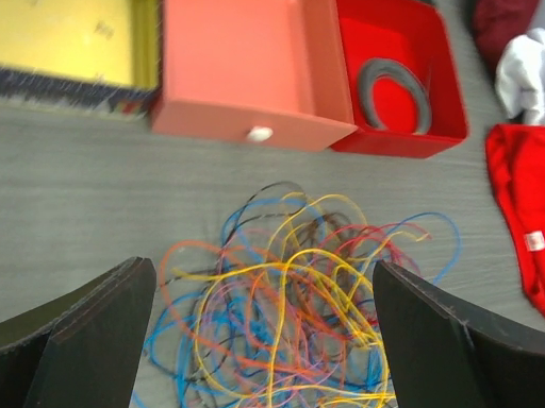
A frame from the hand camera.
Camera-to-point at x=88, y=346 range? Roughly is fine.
4 inches.
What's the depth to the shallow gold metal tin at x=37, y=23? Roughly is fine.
14 inches.
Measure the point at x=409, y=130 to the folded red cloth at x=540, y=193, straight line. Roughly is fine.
10 inches.
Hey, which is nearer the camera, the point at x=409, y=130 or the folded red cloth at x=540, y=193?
The point at x=409, y=130.
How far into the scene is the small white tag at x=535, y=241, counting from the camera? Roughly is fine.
24 inches.
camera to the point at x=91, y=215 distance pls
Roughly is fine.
13 inches.
